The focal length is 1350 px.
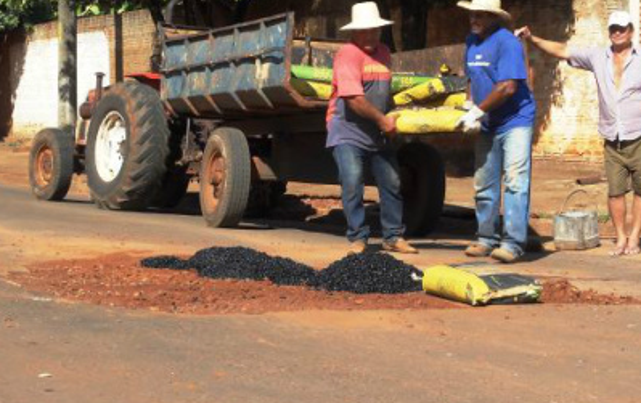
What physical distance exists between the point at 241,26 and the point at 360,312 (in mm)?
5055

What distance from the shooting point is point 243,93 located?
39.8 feet

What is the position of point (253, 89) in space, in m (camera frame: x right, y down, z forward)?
(-0.59, -0.98, 11.86)

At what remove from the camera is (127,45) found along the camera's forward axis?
32.1m

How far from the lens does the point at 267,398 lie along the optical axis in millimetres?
5608

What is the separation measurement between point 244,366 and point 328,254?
456 cm

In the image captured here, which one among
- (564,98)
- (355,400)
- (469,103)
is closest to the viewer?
(355,400)

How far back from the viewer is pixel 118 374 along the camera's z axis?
237 inches

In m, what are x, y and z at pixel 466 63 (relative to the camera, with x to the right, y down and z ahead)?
(1.14, -1.08, 10.52)

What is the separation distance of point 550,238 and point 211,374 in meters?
6.83

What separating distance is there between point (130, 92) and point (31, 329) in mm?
7440

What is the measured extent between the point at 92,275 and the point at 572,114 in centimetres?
1180

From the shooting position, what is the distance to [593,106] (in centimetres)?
1902

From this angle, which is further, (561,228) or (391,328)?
(561,228)

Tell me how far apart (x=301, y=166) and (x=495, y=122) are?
9.26 feet

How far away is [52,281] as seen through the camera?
8.69m

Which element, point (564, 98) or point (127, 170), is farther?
point (564, 98)

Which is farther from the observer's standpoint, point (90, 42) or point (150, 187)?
point (90, 42)

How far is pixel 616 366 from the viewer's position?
636cm

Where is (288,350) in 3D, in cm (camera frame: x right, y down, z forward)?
(-16, 73, 660)

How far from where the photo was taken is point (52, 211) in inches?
574

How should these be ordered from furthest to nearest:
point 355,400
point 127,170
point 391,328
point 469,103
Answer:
1. point 127,170
2. point 469,103
3. point 391,328
4. point 355,400

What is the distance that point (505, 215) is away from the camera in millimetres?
10373
